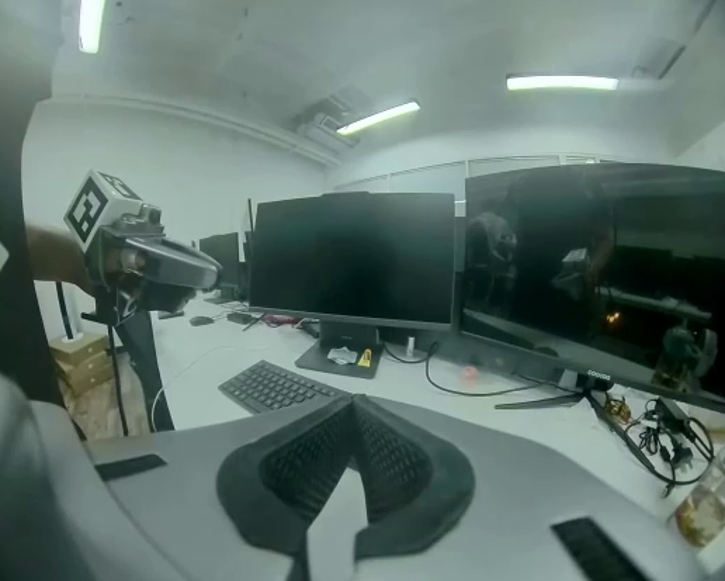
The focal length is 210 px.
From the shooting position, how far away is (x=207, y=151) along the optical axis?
2.124 metres

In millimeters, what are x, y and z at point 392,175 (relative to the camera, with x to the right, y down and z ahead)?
(484, -1813, 3095)

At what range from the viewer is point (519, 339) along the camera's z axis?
1.218 ft

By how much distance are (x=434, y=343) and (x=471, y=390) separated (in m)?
0.176

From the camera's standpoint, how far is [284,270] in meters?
0.544

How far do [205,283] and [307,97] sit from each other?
3.756 m

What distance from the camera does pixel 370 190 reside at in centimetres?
334.3

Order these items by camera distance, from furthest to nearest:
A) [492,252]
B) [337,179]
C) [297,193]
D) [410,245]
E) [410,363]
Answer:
[337,179]
[297,193]
[410,363]
[410,245]
[492,252]

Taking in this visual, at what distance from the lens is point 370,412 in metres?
0.095

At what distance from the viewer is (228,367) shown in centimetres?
47.4

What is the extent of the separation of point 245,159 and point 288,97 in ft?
3.794

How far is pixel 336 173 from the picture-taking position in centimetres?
370.4

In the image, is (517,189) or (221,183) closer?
(517,189)

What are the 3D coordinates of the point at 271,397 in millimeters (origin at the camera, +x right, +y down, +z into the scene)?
(-172, 205, 361)

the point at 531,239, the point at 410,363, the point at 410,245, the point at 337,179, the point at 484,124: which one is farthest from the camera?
the point at 337,179

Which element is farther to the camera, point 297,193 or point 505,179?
point 297,193

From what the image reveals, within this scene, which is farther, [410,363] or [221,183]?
[221,183]

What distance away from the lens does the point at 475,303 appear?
1.449 feet

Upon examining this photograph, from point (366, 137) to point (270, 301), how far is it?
3880 millimetres

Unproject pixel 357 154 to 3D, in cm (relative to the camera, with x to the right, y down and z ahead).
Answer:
(-7.3, -243.8, 341.8)

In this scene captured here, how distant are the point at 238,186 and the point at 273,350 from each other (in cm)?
295.7

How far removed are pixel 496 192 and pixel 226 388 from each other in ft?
2.251

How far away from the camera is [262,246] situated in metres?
0.561
